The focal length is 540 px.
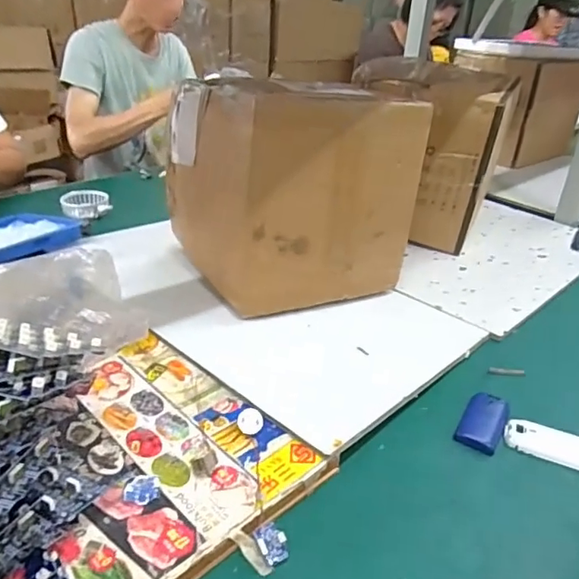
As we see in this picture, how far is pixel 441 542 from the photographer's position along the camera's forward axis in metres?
0.480

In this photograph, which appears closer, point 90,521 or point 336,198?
point 90,521

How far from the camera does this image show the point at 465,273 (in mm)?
921

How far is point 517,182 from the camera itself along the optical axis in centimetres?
140.1

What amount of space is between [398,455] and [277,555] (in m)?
0.176

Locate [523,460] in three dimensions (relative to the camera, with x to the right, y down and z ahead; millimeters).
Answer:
(247, 180, 565)

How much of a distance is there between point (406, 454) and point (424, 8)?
1085mm

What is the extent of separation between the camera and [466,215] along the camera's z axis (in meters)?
0.934

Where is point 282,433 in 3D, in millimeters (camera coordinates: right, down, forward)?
(-7, 147, 548)

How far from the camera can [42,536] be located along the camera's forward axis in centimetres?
40.7

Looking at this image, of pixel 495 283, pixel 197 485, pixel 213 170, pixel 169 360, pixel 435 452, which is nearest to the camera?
pixel 197 485

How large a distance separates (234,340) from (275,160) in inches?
9.06

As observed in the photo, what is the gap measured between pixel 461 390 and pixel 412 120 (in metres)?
0.355

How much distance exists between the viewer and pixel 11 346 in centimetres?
40.0

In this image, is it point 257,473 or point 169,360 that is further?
point 169,360

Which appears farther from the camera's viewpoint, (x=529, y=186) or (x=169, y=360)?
(x=529, y=186)

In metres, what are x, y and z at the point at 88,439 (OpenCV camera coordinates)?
(-0.197, 0.147, 0.526)

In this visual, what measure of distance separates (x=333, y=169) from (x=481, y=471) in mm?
389

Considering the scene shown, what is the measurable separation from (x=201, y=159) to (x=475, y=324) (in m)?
0.454

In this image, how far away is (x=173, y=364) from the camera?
2.085ft

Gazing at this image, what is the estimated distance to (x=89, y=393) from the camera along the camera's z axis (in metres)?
0.583

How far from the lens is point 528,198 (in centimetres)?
130.3

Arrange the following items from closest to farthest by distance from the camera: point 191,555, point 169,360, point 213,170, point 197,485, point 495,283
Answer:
point 191,555, point 197,485, point 169,360, point 213,170, point 495,283
